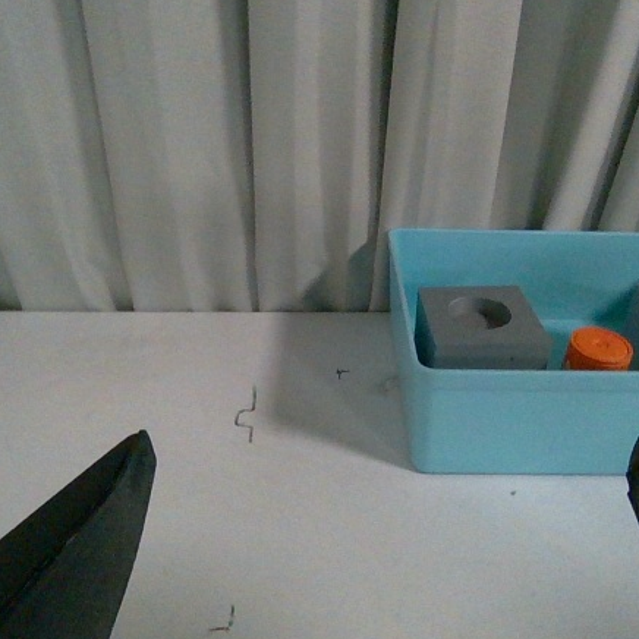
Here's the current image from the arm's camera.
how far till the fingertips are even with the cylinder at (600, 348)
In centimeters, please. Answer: 30.7 centimeters or so.
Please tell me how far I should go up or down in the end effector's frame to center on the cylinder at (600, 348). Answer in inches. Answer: Move the gripper 7.2 inches down.
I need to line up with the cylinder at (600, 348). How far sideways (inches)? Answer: It's 8.2 inches right.
